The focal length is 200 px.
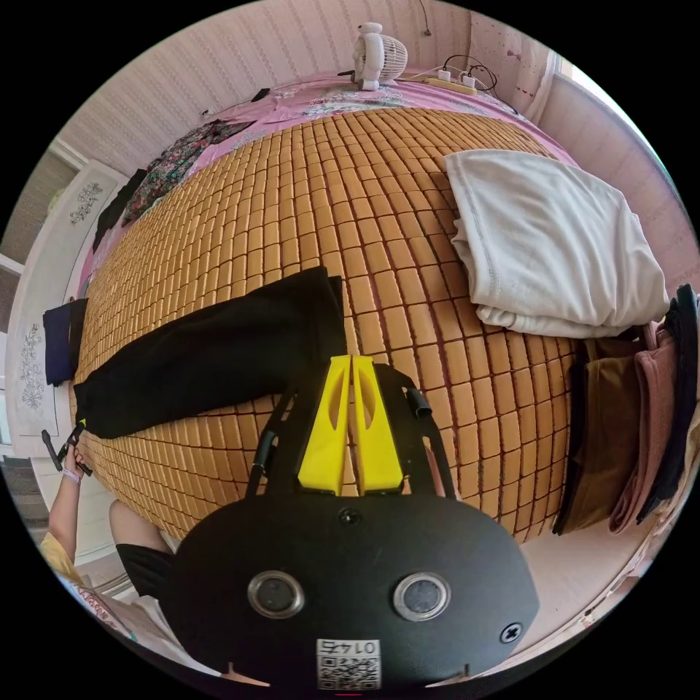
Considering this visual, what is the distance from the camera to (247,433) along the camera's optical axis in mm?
192

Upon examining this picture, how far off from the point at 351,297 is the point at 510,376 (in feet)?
0.582

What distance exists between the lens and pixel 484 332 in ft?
0.562

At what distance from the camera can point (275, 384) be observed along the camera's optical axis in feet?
0.626

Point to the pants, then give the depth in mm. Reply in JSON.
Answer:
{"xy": [211, 357], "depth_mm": 200}

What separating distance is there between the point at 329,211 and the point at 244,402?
24.5 cm

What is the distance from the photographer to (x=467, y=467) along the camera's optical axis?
16.1 cm

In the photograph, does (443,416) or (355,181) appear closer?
(443,416)

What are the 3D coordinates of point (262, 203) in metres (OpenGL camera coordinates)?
(-0.132, 0.229, -0.238)

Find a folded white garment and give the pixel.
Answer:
[554,240]

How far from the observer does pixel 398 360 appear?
17.9 centimetres

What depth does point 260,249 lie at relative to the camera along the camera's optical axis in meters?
0.223

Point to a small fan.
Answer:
(378, 47)

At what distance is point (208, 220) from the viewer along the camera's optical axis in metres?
0.253

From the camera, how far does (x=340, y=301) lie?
0.193 meters

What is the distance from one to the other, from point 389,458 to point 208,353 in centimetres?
22.7

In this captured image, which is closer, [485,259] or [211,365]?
[485,259]

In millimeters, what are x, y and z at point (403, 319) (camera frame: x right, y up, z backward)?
(49, 34, -183)

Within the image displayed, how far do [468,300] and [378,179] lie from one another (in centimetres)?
20.6

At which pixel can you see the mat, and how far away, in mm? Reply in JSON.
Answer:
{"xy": [351, 204], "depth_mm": 216}
